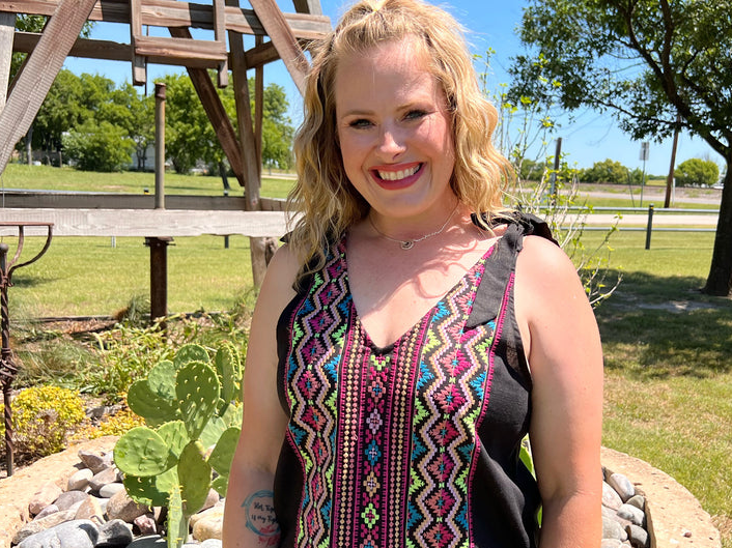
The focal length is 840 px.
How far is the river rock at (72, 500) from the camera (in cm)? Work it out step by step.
Edge pixels: (56, 507), (85, 492)
Real size: about 11.5 cm
Size in the image = sqrt((85 - 56)^2 + (507 - 492)^2) = 33 px
Distance = focal length * real size / size in the image = 840 * 11.5 / 33 = 292.7 cm
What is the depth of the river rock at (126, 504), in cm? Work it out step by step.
Edge pixels: (105, 508), (147, 508)
Real size: about 15.0 cm
Size in the image = 147 - 105 = 42 px
Distance = focal length * real size / size in the image = 840 * 15.0 / 42 = 300.0 cm
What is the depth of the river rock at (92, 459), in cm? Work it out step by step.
Edge pixels: (80, 460), (110, 460)
Real size: about 11.8 cm
Size in the image = 110 - 80 = 30 px
Distance = focal length * real size / size in the image = 840 * 11.8 / 30 = 330.4 cm
